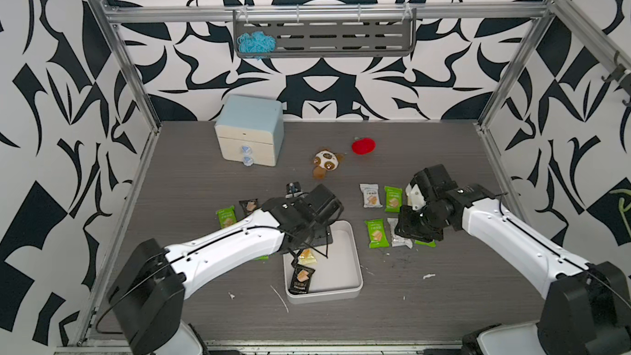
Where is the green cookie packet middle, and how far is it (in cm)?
(375, 227), 95.5 cm
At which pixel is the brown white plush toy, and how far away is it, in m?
(325, 160), 1.082 m
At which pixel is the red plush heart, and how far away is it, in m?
(365, 146), 1.140 m
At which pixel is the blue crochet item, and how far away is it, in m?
(258, 43), 0.925 m
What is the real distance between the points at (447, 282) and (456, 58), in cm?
66.1
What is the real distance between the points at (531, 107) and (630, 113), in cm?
32.0
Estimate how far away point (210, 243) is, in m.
0.495
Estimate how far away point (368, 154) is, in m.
1.134
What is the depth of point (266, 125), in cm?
99.9
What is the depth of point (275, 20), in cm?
95.8
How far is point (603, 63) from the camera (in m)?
0.751
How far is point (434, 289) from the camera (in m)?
0.872
